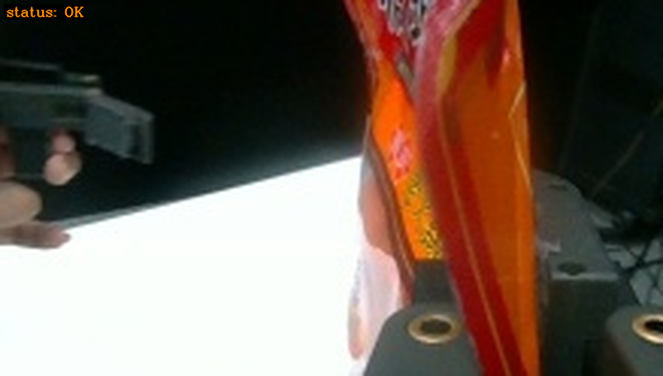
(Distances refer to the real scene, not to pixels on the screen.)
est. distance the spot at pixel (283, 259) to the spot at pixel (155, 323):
134 millimeters.
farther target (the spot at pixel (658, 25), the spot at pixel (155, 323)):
The spot at pixel (658, 25).
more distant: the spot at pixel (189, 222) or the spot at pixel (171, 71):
The spot at pixel (171, 71).
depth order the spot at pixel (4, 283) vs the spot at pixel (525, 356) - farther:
The spot at pixel (4, 283).
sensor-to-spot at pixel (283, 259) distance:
668 millimeters.
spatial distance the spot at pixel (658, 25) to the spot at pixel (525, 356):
1583 millimeters.
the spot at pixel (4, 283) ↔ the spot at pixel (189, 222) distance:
170 millimeters.
